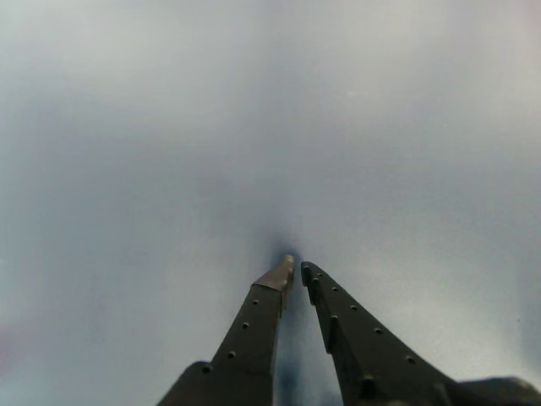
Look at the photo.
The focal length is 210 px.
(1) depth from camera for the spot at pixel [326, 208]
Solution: 12.1 centimeters
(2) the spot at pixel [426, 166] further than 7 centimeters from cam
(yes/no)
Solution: yes
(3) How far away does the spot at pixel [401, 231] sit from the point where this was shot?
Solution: 12.0 centimeters
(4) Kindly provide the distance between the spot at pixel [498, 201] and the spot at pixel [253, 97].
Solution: 15.4 centimeters
